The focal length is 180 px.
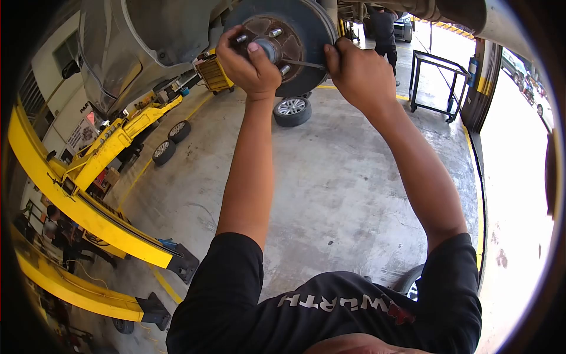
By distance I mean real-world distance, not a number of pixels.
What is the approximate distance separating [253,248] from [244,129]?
0.680 ft

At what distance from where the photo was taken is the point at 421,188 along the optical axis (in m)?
0.224

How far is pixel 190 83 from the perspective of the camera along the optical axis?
189.99 inches

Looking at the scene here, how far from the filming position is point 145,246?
3.400ft

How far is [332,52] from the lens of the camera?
0.704ft

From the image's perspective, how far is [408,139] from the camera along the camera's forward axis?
21.1 cm

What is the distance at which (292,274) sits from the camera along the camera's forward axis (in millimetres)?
1364

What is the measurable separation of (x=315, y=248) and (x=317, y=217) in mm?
299

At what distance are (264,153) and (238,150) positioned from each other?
0.156 feet

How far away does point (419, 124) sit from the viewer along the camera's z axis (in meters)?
1.815

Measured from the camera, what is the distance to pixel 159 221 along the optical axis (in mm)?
1890

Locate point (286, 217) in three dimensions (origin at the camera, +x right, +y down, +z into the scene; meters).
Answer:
(0.028, 0.413, 1.709)

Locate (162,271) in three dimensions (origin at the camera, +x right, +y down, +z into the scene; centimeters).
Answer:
(-133.4, 107.3, 145.1)

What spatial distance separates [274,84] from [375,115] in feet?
0.546

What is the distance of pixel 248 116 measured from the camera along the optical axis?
1.022 feet

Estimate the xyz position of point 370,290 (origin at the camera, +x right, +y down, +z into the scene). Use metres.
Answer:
(0.170, 0.227, 0.270)
